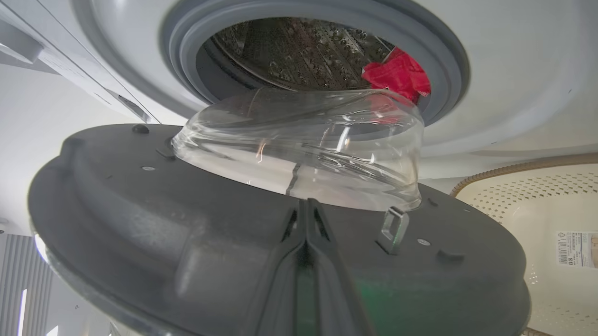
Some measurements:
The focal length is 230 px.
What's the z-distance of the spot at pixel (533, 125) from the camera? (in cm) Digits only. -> 25.4
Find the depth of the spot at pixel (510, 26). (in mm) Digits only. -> 138
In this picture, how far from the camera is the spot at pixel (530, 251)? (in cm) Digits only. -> 39.4
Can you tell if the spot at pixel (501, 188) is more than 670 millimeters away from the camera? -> no
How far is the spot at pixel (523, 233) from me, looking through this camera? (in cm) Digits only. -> 39.6
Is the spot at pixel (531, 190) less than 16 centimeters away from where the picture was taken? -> no
